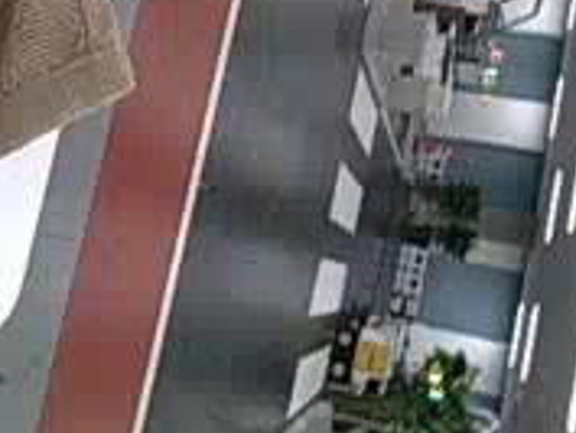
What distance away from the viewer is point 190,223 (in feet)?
10.406

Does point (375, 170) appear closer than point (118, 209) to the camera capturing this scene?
No

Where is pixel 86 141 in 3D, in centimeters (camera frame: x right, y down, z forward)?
(-61.8, -22.8, 209.4)

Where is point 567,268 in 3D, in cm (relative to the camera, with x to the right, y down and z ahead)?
(377.2, 68.4, 1025.4)

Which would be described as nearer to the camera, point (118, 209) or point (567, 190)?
point (118, 209)

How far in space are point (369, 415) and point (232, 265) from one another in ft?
16.684

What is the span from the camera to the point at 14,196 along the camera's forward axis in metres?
0.486

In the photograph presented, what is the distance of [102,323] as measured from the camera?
2.494 meters

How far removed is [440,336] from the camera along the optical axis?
50.086ft

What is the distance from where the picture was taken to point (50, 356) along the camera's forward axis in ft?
7.106

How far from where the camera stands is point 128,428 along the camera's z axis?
9.651 feet

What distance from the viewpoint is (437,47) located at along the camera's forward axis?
346.78 inches

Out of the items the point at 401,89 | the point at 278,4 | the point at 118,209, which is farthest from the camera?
the point at 401,89

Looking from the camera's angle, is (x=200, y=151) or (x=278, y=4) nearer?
(x=200, y=151)

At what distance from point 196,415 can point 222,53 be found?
1957mm

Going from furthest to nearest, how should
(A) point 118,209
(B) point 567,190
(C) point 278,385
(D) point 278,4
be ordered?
(B) point 567,190
(C) point 278,385
(D) point 278,4
(A) point 118,209

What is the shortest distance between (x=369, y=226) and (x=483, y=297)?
5972 mm

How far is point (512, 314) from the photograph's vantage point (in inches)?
589.08

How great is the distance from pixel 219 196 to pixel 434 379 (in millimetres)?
6777

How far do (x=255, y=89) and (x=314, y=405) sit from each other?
498.5 centimetres

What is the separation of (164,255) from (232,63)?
97.6 centimetres

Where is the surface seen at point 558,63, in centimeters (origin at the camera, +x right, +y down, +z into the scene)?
(530.8, -307.0, 1453.6)

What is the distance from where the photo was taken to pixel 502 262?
1500.2 centimetres
